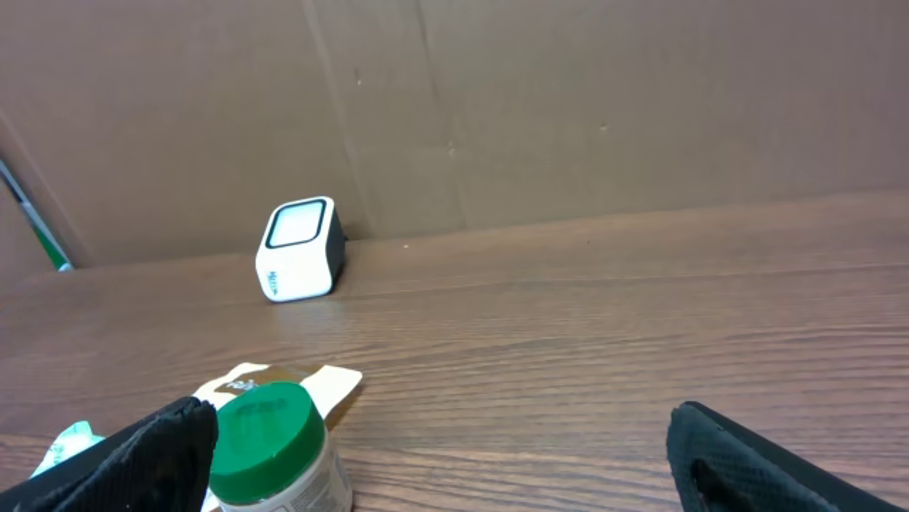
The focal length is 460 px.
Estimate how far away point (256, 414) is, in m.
0.265
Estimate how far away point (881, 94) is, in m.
0.487
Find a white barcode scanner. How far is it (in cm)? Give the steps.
Position in the image: (301, 248)
Opposite edges: (255, 257), (345, 241)
Apparent size = √((345 - 255)² + (257 - 241)²) = 91 px
True size ≈ 11.6 cm
Distance from the camera = focal length · true size / apparent size = 460 · 11.6 / 91 = 58.6 cm
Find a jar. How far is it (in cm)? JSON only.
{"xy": [279, 474], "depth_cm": 23.8}
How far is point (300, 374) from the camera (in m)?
0.432
